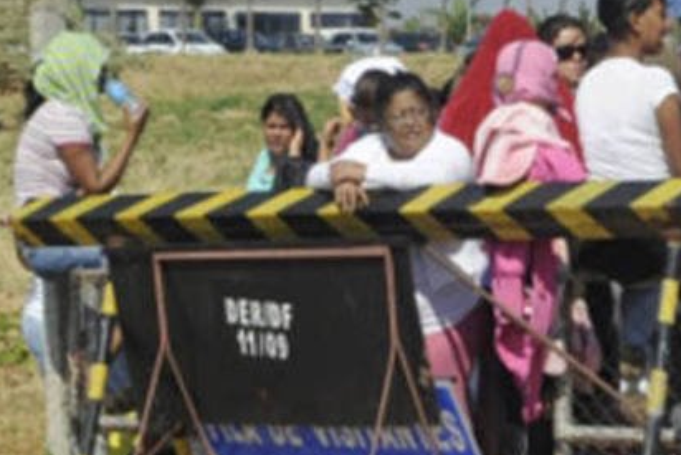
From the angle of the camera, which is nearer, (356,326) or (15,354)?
(356,326)

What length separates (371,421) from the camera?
31.2ft

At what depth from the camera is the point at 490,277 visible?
30.9 ft

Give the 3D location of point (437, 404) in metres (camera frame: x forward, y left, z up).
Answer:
(9.36, -0.34, -0.63)

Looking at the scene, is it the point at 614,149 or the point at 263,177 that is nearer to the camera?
the point at 614,149

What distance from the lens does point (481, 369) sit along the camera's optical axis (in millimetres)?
9680

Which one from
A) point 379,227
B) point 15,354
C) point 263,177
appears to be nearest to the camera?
point 379,227

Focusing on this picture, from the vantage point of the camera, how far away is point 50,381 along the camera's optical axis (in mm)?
10925

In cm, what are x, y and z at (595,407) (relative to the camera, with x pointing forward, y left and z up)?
(996, -96, -68)

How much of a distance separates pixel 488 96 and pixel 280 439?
5.45 ft

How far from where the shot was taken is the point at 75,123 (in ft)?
36.1

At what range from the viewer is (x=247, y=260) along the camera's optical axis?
972 cm

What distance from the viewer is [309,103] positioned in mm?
52952

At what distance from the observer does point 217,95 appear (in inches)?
2364

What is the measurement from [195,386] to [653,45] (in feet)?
7.12

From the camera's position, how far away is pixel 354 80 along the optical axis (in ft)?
36.6

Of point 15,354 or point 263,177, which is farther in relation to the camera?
point 15,354

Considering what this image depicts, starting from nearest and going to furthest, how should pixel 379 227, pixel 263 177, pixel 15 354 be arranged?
pixel 379 227 → pixel 263 177 → pixel 15 354

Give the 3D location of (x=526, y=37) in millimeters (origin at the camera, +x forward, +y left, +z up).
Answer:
(10374, -727, 742)

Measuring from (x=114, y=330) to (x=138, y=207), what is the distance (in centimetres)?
60

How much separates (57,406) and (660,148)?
2.79 m

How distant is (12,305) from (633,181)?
12.1 metres

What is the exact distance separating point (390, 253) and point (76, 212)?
1.44m
